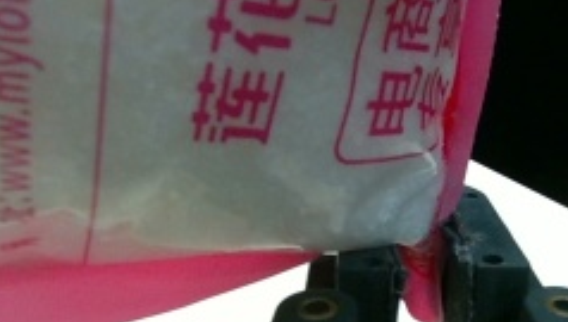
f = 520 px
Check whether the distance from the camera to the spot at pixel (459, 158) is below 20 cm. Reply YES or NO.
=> YES.
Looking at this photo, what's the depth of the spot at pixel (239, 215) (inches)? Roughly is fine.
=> About 3 in.
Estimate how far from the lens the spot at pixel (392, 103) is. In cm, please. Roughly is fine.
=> About 7 cm.
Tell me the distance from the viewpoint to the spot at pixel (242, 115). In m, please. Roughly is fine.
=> About 0.07 m.
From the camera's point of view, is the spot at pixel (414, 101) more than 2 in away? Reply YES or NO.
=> YES.
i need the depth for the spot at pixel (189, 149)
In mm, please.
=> About 66 mm.
